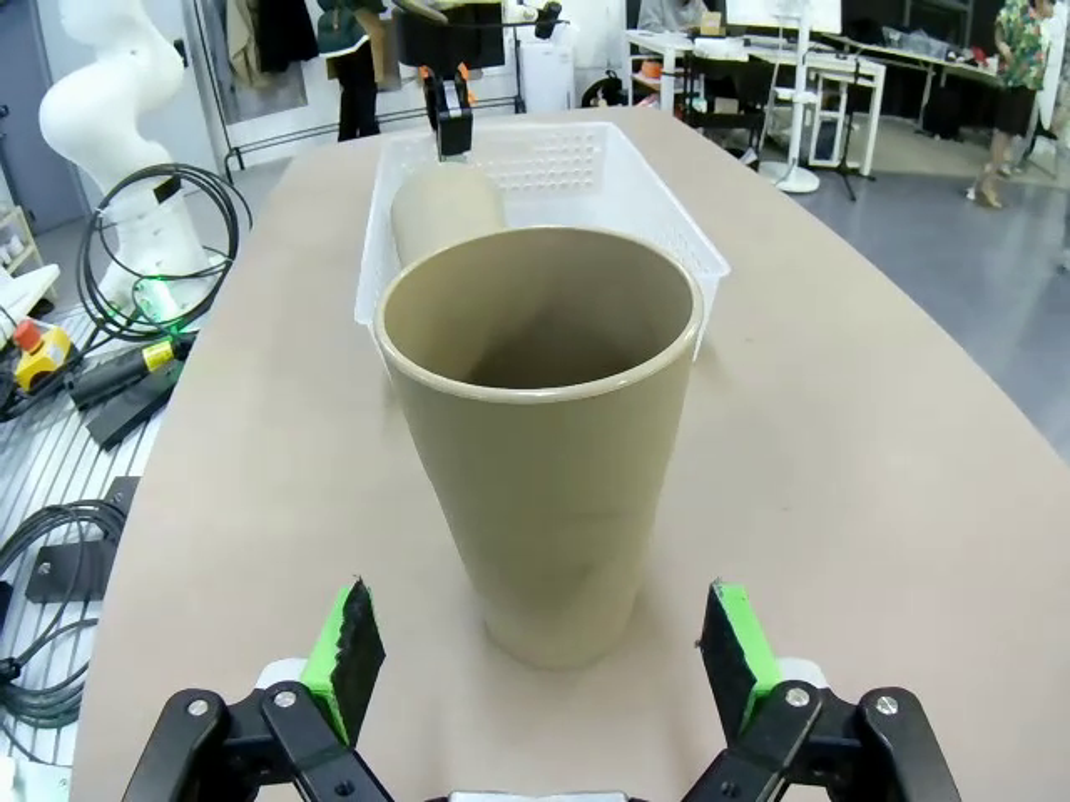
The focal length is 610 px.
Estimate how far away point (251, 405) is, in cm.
38.2
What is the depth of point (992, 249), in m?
2.361
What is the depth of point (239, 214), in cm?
284.2
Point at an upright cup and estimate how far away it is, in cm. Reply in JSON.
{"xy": [539, 420], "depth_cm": 13.1}
